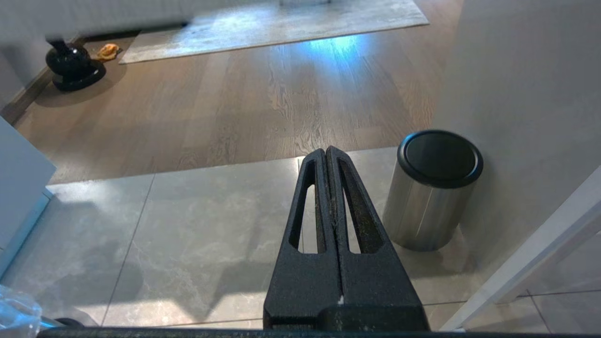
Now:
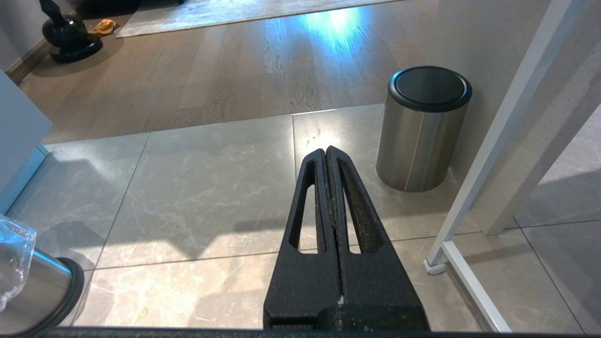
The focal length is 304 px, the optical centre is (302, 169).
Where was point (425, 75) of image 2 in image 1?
[435, 143]
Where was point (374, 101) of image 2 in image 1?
[380, 144]
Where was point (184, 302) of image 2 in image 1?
out of view
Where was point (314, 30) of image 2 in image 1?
[319, 60]
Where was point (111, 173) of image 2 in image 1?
[116, 221]
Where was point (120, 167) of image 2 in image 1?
[125, 214]
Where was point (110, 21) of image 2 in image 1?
[113, 46]
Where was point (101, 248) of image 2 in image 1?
[106, 306]
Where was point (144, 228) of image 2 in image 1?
[150, 285]
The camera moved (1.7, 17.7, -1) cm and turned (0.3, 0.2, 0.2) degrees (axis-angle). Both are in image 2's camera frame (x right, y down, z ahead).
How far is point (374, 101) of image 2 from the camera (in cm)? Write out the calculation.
Same point in image 1: (380, 144)
Lens distortion: small
Without the rotation = (380, 144) rotated by (-0.3, -0.2, -0.2) degrees = (379, 145)
Parallax in y = 145 - 101 = 44 px
Pixels from centre = 145 - 169 = -24 px
Depth = (focal length * move down - pixels from centre * move ahead) / parallax = (304 * 17.7 - (-24) * (-1)) / 44 = (5380.8 - 24) / 44 = 5356.8 / 44 = 121.7 cm
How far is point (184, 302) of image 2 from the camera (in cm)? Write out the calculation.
Same point in image 1: out of view, so can't triangulate
Depth: about 75.3 cm
